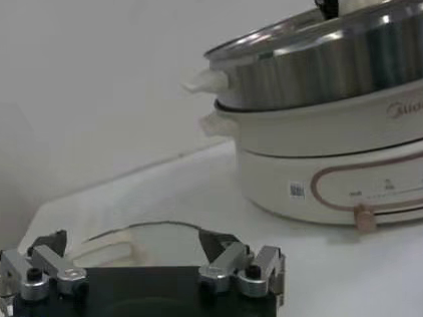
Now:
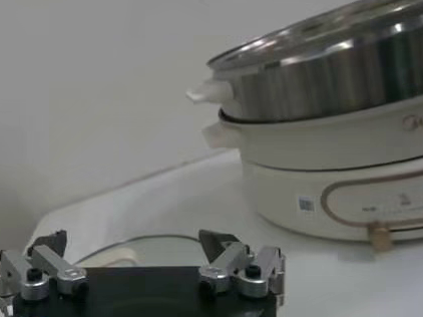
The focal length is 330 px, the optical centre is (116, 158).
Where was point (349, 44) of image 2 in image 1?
[339, 35]
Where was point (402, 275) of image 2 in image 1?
[385, 255]
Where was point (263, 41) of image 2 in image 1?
[258, 35]
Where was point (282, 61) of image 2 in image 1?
[275, 52]
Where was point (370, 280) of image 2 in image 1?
[355, 260]
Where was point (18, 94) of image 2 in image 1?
[17, 85]
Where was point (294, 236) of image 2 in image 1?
[285, 221]
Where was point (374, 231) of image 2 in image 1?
[359, 214]
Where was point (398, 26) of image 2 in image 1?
[385, 17]
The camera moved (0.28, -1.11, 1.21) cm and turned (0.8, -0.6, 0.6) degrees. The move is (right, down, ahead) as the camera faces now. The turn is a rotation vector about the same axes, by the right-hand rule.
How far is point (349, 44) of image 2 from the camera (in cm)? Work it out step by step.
Same point in image 1: (339, 35)
Lens distortion: small
With the camera's turn undone = (339, 35) rotated by (-0.8, 0.6, -0.6) degrees = (342, 37)
Shift in x = 342 − 349 = -7 px, too small to triangulate
Depth ≈ 27.0 cm
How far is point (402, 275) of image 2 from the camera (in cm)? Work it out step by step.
Same point in image 1: (385, 255)
Lens distortion: small
With the camera's turn undone = (385, 255) rotated by (-0.8, 0.6, -0.6) degrees = (393, 258)
Shift in y = 258 − 275 = -17 px
Pixels from centre = 258 − 158 = 100 px
Depth = (focal length × move down − pixels from centre × move ahead) / shift = (330 × (-1.11) − 100 × 1.21) / (-17) = (-366.3 − 121) / (-17) = -487.3 / (-17) = 28.7 cm
